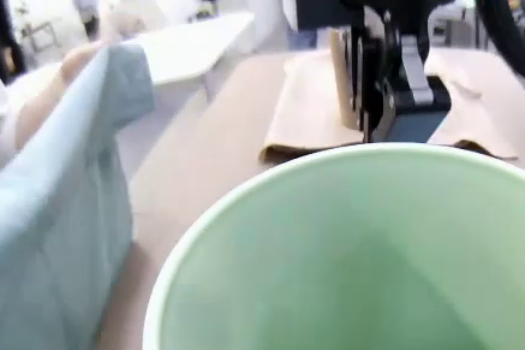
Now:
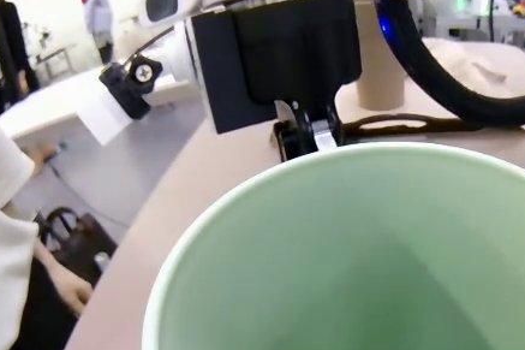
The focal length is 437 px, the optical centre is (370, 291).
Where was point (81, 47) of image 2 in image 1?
[66, 21]
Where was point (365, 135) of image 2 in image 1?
hidden
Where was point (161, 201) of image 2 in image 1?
[159, 218]
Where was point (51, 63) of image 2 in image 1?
[36, 37]
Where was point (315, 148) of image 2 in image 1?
hidden
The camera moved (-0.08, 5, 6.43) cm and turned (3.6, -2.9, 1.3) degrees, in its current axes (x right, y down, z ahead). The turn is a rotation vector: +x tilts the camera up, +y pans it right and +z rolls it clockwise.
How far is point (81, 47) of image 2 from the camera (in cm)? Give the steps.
Same point in image 1: (66, 21)
Lens distortion: too large to triangulate
Estimated depth ≈ 402.3 cm
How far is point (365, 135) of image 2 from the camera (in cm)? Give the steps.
Same point in image 1: hidden, so can't triangulate
Estimated depth ≈ 52.2 cm
